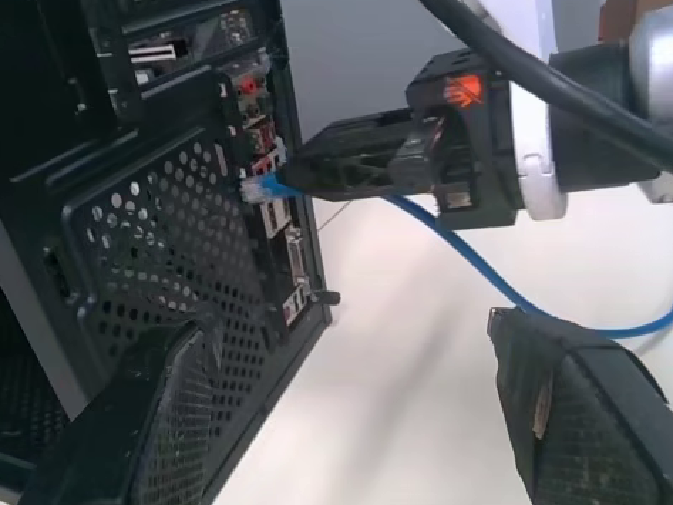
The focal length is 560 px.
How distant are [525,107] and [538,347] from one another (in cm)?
11.8

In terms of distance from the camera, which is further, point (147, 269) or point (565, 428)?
point (147, 269)

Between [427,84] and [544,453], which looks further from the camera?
[427,84]

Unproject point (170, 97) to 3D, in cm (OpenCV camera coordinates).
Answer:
(-6.8, -6.3, 22.7)

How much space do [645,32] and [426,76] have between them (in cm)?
6.7

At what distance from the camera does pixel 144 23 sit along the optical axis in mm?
215

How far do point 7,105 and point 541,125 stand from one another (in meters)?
0.164

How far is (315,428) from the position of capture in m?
0.307

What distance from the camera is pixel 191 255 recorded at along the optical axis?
0.813 feet

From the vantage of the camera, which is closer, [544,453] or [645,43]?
[544,453]

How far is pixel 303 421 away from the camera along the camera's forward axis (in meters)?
0.314

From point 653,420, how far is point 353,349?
305 mm

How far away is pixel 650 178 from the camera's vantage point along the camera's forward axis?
0.593 ft

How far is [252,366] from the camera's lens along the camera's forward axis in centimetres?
30.1

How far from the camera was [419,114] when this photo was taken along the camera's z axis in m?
0.206

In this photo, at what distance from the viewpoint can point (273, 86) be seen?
302 millimetres

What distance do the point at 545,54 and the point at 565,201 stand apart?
5.1cm

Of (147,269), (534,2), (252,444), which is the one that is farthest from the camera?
(252,444)

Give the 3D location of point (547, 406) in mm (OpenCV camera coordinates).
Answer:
(29, 22, 79)

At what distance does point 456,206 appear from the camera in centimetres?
22.0

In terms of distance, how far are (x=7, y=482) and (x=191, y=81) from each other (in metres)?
0.237

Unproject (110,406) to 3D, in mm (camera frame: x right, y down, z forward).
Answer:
(-29, 19, 69)

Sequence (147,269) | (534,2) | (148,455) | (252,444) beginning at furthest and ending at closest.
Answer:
(252,444) → (147,269) → (534,2) → (148,455)
